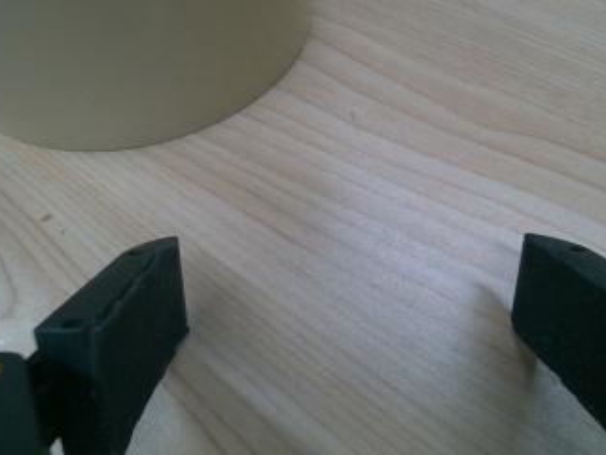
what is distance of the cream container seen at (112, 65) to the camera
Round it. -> 4 inches
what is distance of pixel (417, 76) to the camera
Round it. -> 6 inches
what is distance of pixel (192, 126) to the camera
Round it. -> 5 inches
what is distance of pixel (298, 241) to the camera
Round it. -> 4 inches
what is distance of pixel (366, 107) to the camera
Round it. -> 5 inches
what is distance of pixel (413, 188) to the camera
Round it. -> 5 inches
